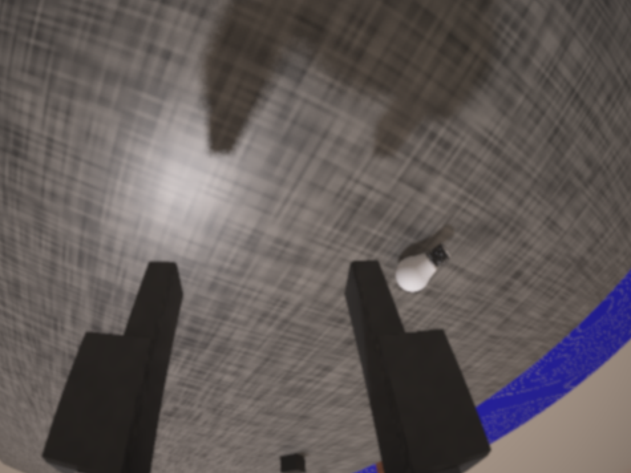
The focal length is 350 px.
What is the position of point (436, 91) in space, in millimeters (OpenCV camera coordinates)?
(58, -67, 149)

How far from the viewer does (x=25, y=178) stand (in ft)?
0.479

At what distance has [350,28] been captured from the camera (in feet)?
0.421

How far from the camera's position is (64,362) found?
0.256 meters

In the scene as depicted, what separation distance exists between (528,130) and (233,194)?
165 millimetres

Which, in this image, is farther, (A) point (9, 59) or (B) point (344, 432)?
(B) point (344, 432)

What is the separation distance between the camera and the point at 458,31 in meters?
0.132

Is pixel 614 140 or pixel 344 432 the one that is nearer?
pixel 614 140

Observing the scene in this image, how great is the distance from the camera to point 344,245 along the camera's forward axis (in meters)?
0.199

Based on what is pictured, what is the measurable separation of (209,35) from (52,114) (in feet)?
0.288

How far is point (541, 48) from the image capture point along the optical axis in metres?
0.138

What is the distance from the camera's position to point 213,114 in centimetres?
14.4

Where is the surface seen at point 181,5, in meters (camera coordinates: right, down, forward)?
(-0.052, -0.092, 0.113)

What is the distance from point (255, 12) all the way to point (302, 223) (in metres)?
0.108

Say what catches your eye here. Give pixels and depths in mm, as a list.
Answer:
- bulb [421,267]: 196 mm
- cube [292,464]: 414 mm

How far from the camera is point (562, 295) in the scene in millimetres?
273

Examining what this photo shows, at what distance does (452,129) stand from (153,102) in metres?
0.143
